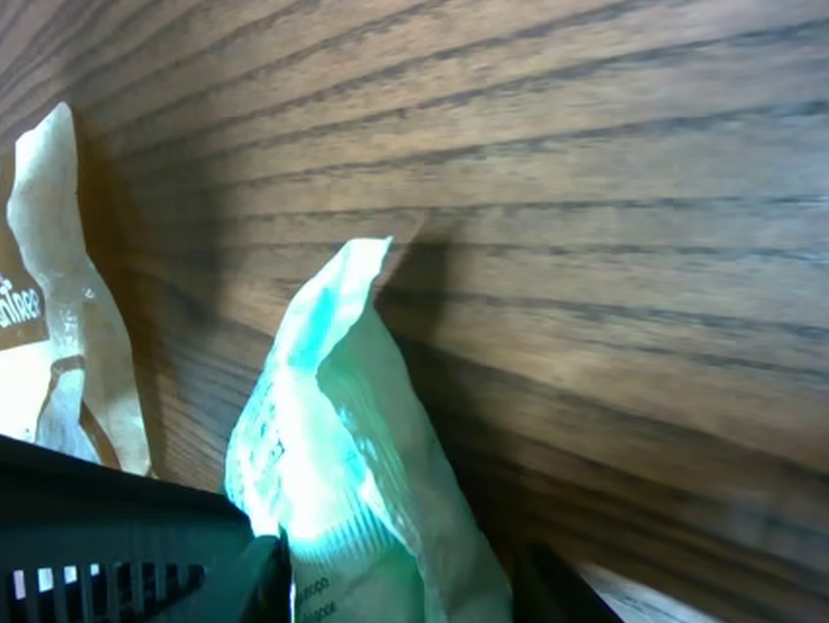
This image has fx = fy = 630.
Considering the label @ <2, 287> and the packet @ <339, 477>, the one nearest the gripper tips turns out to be the packet.
